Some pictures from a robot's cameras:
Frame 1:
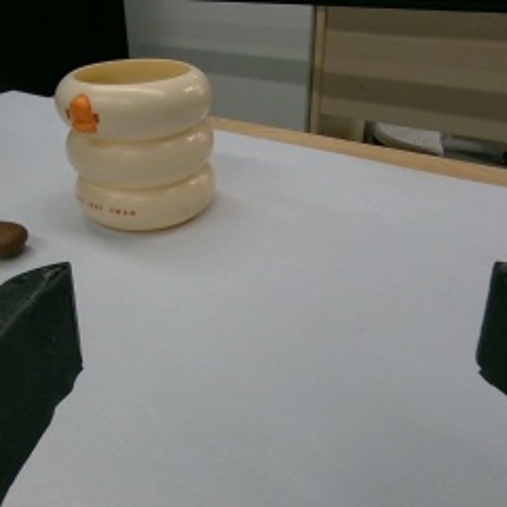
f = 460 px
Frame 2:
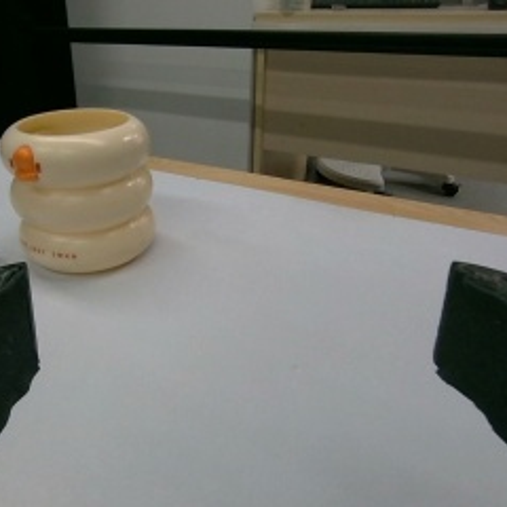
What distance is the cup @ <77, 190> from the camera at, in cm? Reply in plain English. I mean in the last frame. 29.8 cm.
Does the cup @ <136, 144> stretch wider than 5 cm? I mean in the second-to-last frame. yes
